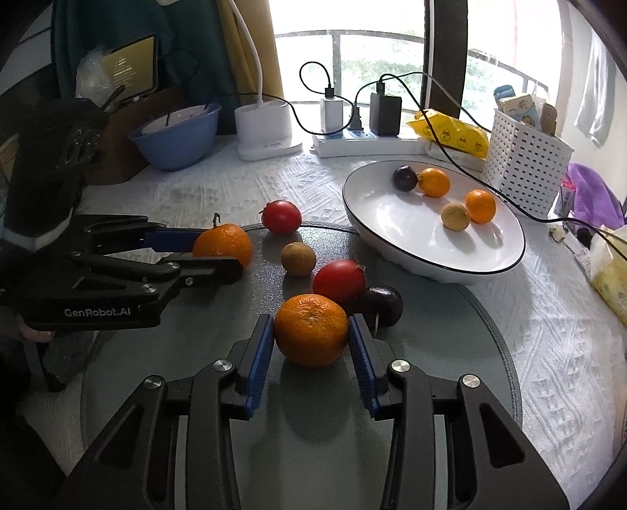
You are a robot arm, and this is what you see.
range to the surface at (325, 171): 11.7 in
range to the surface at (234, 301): 6.4 in
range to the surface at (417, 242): 7.3 in
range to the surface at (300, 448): 3.7 in
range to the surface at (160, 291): 3.8 in
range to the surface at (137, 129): 11.7 in
